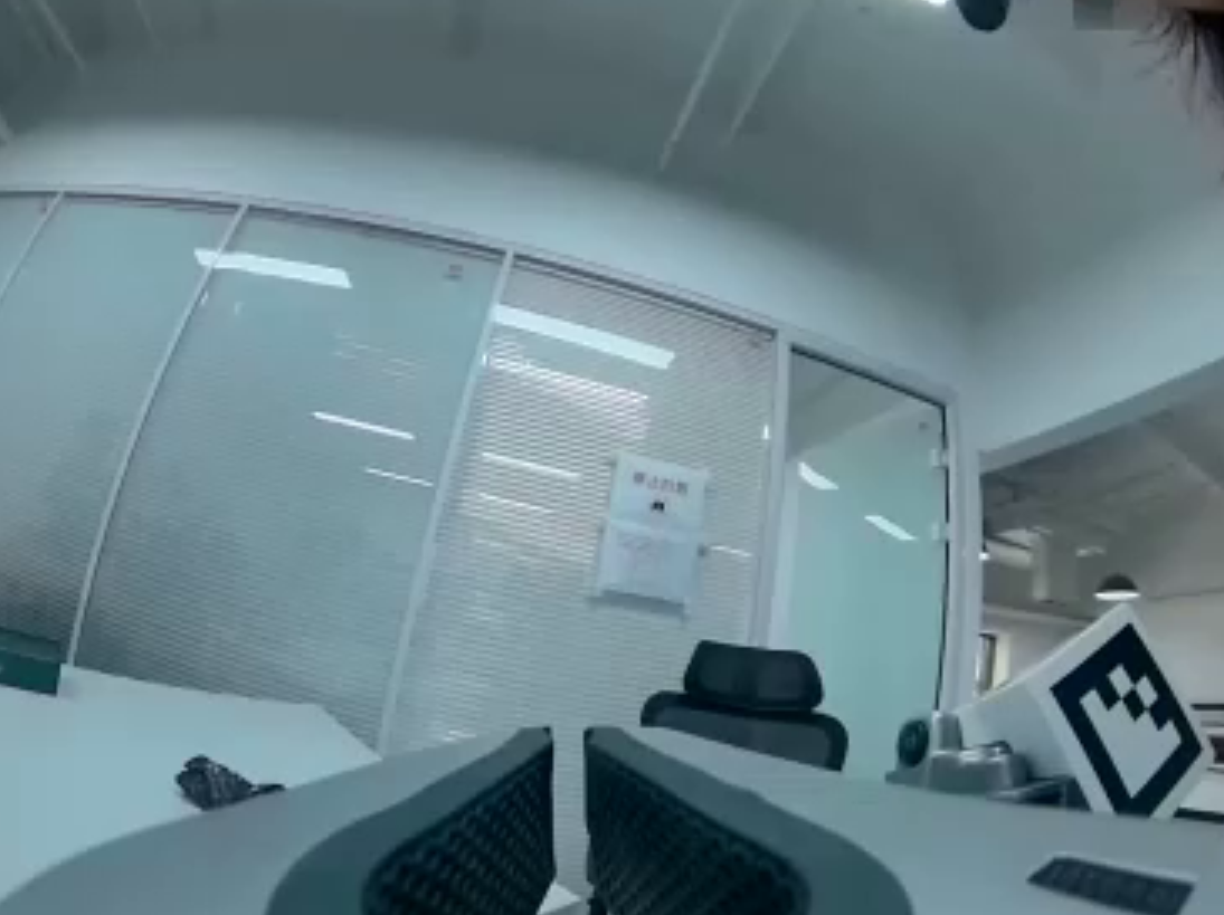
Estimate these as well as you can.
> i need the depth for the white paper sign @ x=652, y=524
160.3cm
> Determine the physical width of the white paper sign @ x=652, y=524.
32.4cm
